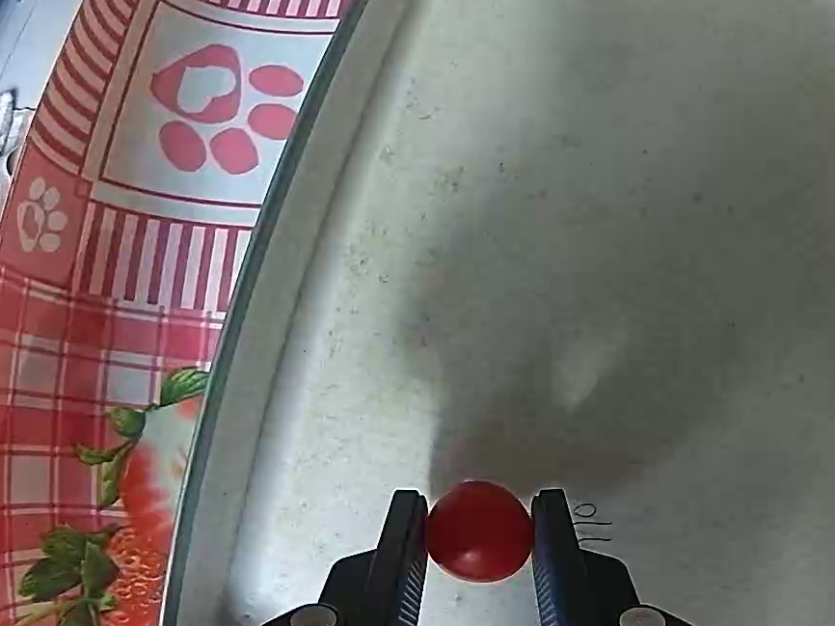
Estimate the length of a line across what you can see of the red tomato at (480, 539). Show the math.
Physical size ≈ 2.1 cm
Edges: (480, 481), (480, 584)
Size in the image = 584 − 481 = 103 px
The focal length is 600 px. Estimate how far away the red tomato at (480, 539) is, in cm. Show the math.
Distance = focal length × physical size ÷ size in the image = 600 × 2.1 ÷ 103 = 12.2 cm
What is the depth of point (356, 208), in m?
0.153
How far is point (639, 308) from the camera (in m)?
0.149
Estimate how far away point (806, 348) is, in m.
0.148
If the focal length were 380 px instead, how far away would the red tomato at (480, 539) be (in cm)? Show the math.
Distance = focal length × physical size ÷ size in the image = 380 × 2.1 ÷ 103 = 7.7 cm
